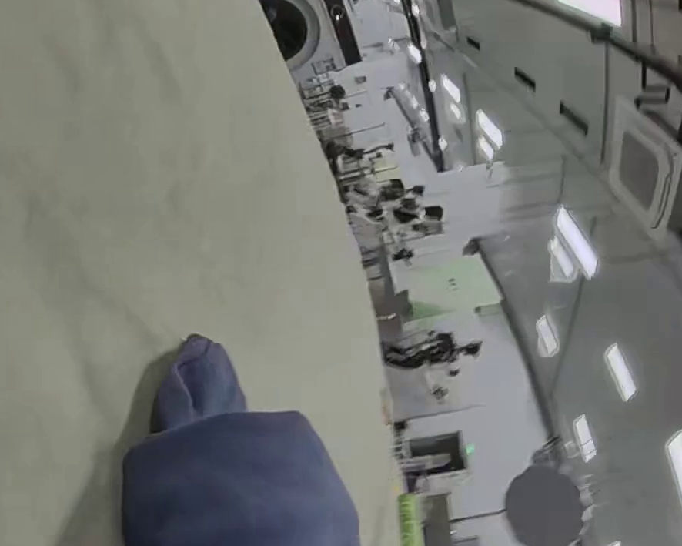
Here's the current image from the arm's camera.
**Question:** i need the depth for the point at (x=539, y=214)
**Answer:** 7.93 meters

**Question:** Taking 6 meters as the threshold, is the point at (x=572, y=190) beyond it from the camera?
**Answer:** yep

**Question:** Which is further off, the point at (x=461, y=193) or the point at (x=398, y=393)?
**Answer:** the point at (x=461, y=193)

**Question:** If you measured from the camera, would the point at (x=466, y=400) or the point at (x=384, y=205) be closer?
**Answer:** the point at (x=466, y=400)

**Question:** Give me the range from the camera to the point at (x=426, y=288).
**Answer:** 6.18 meters

